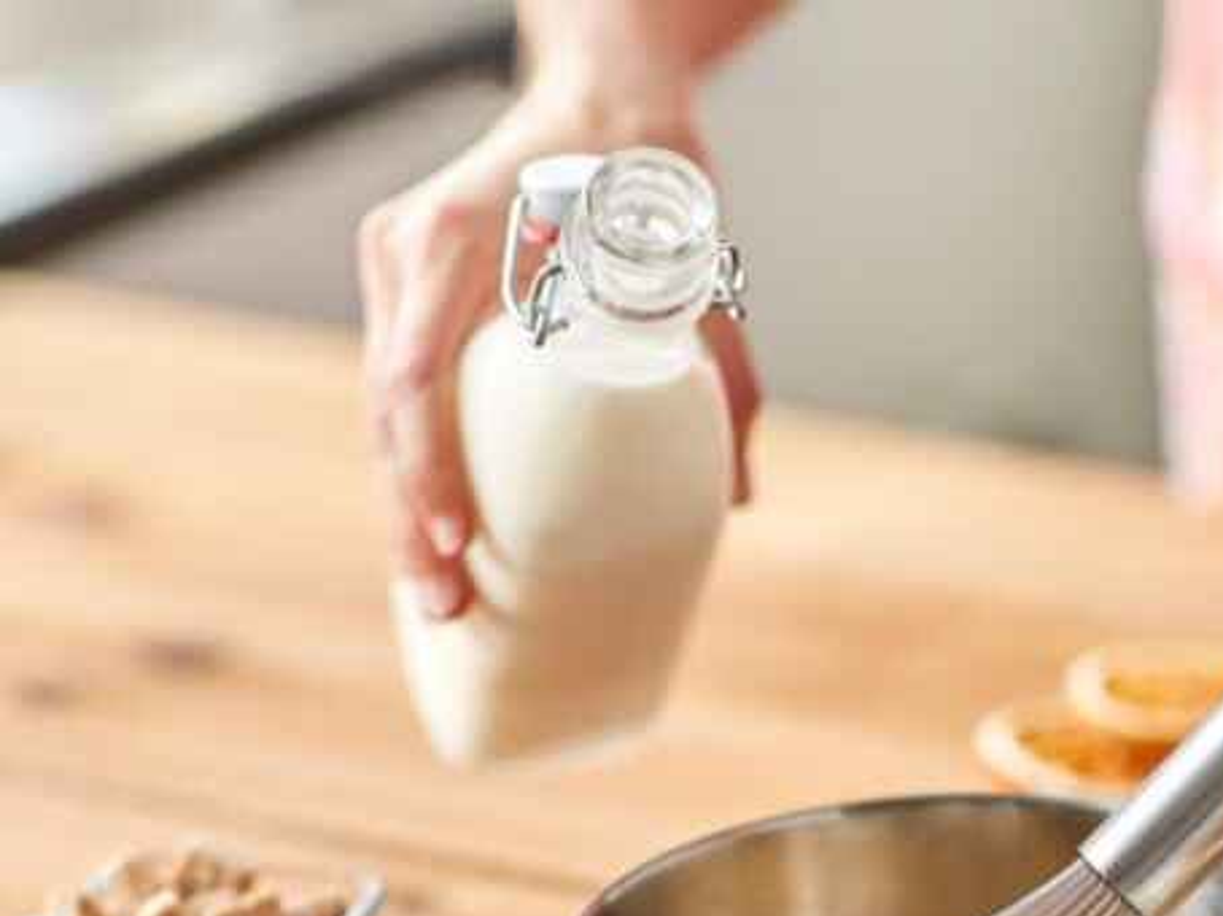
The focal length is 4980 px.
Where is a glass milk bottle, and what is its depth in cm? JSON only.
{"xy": [585, 467], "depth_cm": 121.9}
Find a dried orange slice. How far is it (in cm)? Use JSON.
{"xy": [1186, 696], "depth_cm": 142.1}
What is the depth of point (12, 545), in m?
1.646
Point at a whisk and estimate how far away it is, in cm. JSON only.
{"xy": [1089, 901], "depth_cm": 113.3}
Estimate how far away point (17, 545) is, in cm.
164.6
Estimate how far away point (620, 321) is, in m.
1.187
